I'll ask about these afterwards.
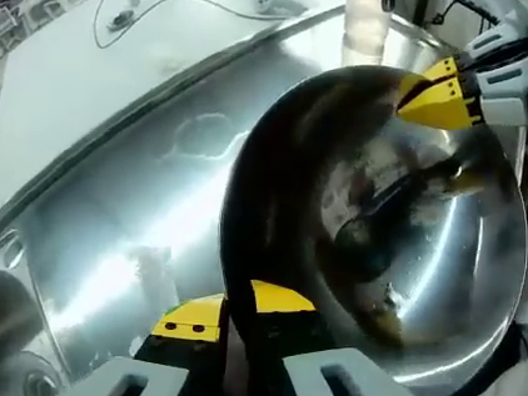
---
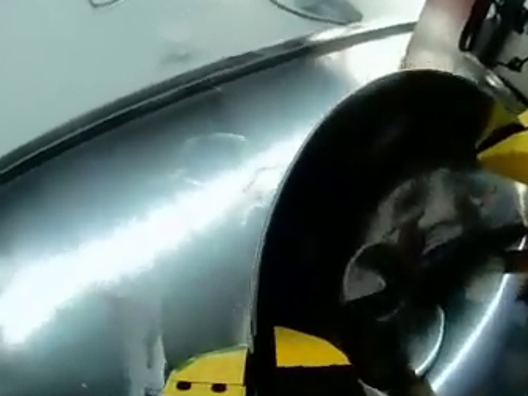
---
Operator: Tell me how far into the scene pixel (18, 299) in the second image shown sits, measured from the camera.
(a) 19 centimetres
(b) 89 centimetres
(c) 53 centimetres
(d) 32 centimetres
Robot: a
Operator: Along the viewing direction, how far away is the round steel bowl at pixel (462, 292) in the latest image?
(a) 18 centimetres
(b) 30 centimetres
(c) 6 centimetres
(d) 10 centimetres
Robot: a
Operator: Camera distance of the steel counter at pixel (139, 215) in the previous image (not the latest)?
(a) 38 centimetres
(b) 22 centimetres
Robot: b
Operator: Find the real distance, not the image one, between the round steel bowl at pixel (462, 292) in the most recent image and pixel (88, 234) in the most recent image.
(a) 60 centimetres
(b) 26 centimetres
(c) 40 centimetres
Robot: b
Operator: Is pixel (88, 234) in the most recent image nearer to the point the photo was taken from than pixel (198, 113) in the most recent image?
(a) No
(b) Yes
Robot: b
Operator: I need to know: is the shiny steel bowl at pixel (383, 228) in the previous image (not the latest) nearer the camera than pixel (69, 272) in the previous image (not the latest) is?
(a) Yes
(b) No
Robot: a
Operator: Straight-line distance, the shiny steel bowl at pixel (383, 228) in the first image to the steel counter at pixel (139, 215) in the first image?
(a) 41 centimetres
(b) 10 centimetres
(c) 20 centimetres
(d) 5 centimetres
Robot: c
